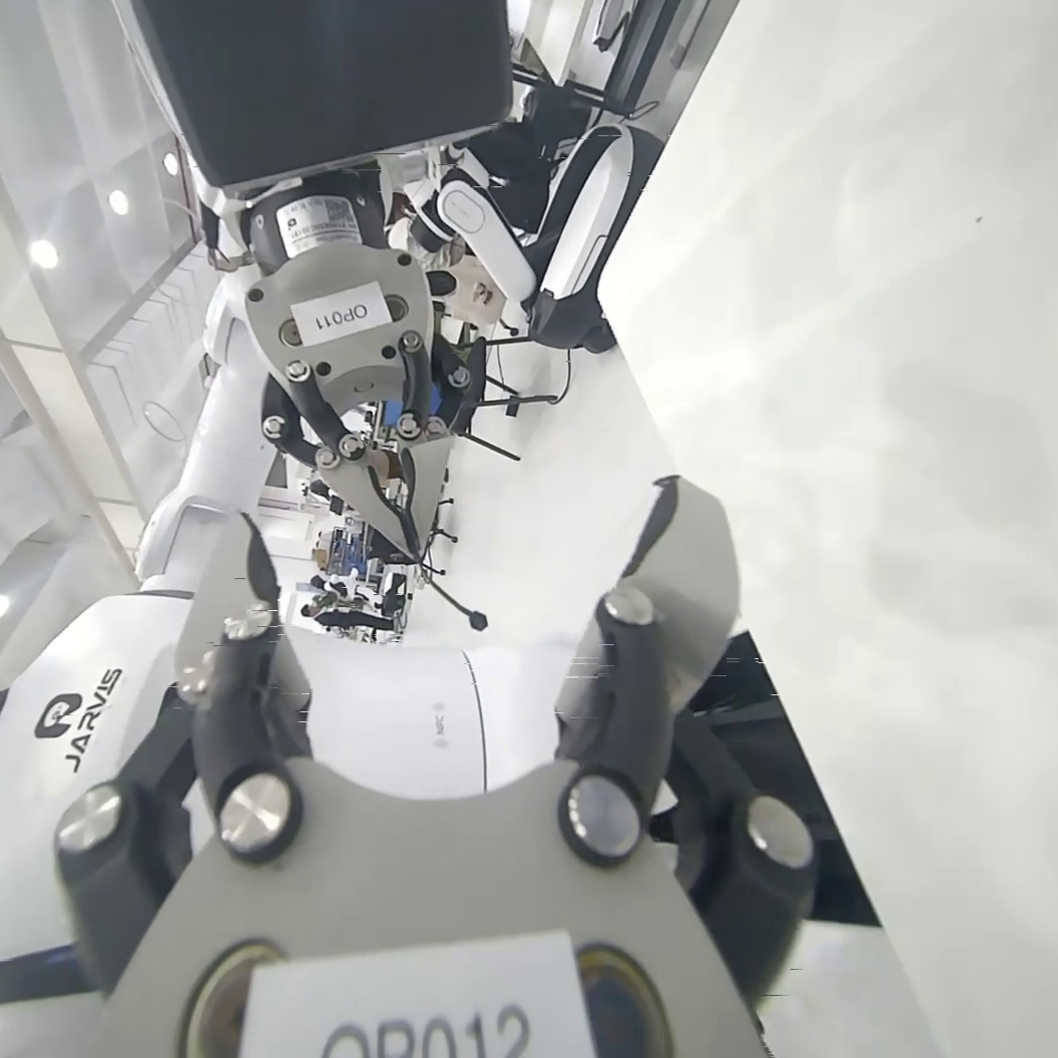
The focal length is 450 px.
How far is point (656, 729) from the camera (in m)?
0.07
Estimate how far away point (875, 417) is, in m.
0.22
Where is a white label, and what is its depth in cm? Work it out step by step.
Position in the image: (506, 997)
Edge pixels: (248, 994), (581, 994)
Apparent size = 581 - 248 = 333 px
True size ≈ 3.3 cm
Depth = focal length · true size / apparent size = 450 · 3.3 / 333 = 4.5 cm
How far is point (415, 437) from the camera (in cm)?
17.6
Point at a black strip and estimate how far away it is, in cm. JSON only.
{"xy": [39, 975], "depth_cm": 30.1}
